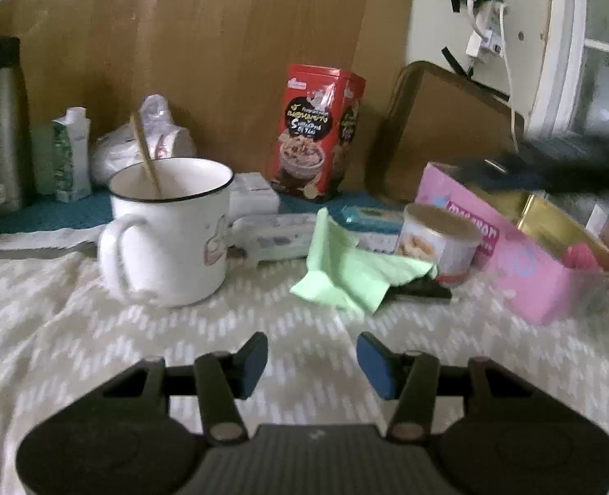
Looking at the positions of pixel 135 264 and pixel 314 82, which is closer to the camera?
pixel 135 264

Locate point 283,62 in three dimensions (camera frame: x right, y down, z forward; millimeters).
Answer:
(-35, -287, 414)

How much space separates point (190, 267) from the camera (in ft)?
0.629

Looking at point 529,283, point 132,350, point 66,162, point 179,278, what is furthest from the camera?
point 66,162

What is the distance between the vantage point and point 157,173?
0.722ft

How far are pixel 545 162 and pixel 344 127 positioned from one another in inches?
11.78

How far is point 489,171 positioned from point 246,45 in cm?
40.0

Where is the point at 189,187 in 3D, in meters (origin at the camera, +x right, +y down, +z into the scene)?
(-0.092, -0.048, 0.230)

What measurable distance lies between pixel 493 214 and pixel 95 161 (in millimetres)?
521

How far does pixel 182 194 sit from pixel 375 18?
1.406 feet

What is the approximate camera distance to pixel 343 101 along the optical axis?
1.187 feet

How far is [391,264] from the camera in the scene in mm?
258

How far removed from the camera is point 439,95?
0.471 meters

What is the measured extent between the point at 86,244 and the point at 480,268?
423 millimetres

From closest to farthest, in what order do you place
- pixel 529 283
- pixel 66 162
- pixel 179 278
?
1. pixel 179 278
2. pixel 529 283
3. pixel 66 162

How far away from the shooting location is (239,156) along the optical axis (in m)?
0.475

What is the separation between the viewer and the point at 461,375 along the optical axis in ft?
0.277

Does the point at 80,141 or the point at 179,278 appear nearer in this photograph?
the point at 179,278

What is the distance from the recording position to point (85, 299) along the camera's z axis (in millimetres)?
187

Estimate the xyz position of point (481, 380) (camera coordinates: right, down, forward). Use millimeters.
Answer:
(49, 37, 70)

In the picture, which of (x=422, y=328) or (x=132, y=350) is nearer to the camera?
(x=132, y=350)

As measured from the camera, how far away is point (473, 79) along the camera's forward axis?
480mm

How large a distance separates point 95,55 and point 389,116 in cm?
51.0
